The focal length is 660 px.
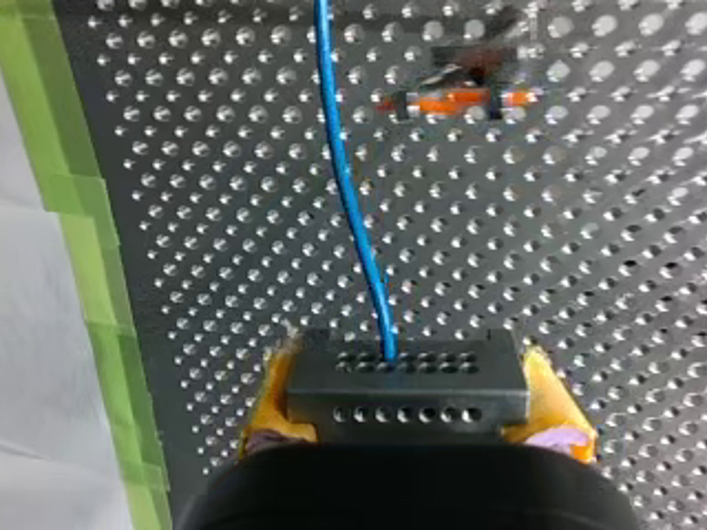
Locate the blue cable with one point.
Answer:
(347, 179)

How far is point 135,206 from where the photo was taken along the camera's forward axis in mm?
428

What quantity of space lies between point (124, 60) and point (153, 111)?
0.03 m

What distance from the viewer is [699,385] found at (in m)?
0.36

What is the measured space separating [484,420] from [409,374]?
0.01m

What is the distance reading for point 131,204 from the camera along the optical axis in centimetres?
42.8

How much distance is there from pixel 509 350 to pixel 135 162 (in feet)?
1.12

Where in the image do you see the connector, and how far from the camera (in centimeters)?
(407, 383), 11.3 centimeters

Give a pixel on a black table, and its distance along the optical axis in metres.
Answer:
(641, 274), 0.343 metres

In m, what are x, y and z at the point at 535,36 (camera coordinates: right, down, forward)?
(0.086, -0.107, 0.311)

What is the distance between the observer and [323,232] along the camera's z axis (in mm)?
395

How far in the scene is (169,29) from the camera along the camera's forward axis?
36.9cm

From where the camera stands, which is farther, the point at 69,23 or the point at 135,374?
the point at 135,374

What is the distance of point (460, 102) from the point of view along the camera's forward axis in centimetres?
17.7

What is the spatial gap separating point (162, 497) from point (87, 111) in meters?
0.31

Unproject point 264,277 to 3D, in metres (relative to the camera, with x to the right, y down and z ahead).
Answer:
(-0.056, 0.008, 0.420)

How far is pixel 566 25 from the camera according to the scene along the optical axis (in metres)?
0.30

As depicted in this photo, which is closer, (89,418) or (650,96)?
(650,96)

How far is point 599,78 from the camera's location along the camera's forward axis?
31.0 centimetres

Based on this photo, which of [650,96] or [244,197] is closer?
[650,96]
